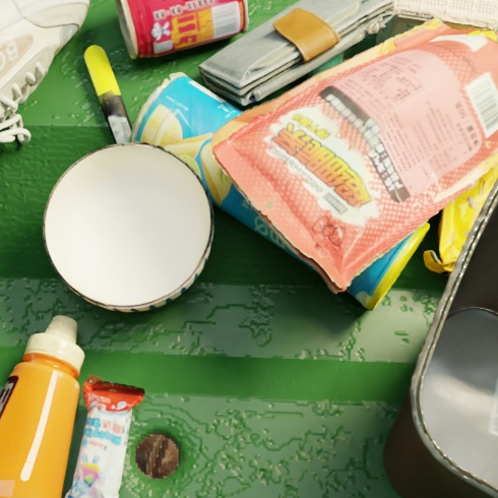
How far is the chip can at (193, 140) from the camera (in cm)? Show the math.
Opposite edges: (147, 98), (403, 270)
Physical size across the line of sight ≈ 22.0 cm
Size in the image = √((403 - 147)² + (270 - 98)²) = 308 px
Focal length ≈ 930 px
Distance = focal length × physical size / size in the image = 930 × 22.0 / 308 = 66.4 cm
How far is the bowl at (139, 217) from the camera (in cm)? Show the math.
Opposite edges: (43, 228), (214, 228)
Physical size across the line of sight ≈ 12.0 cm
Size in the image = 214 - 43 = 171 px
Distance = focal length × physical size / size in the image = 930 × 12.0 / 171 = 65.3 cm
